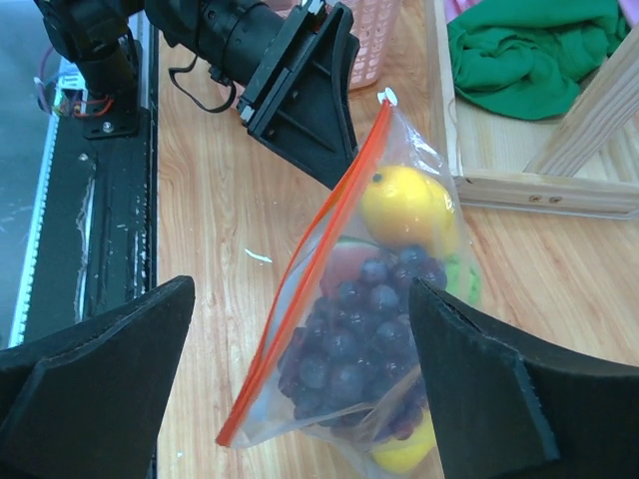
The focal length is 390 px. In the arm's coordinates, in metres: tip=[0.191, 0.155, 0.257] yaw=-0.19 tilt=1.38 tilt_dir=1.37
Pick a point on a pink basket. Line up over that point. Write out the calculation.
Pink basket: pixel (373, 15)
Spot straight below the gripper: (296, 388)
Offset right in the picture ≈ 0.076 m
Offset up in the picture ≈ 0.372 m
Picture right, in the arm's axes = (cos(yaw), sin(yaw)) = (cos(-0.19), sin(-0.19)) = (0.982, -0.189)
Picture up, in the arm's axes = (-sin(yaw), cos(yaw)) = (0.189, 0.982)
Move = offset right * picture right + offset up * picture up = 0.076 * (0.982, -0.189) + 0.372 * (0.189, 0.982) = (0.145, 0.351) m
Target = tip + move = (0.191, 0.155) + (0.145, 0.351) = (0.336, 0.506) m
Distance to move = sqrt(0.145^2 + 0.351^2) = 0.380 m
Lined up before the move (within 0.02 m)? 0.380 >= 0.02, so no
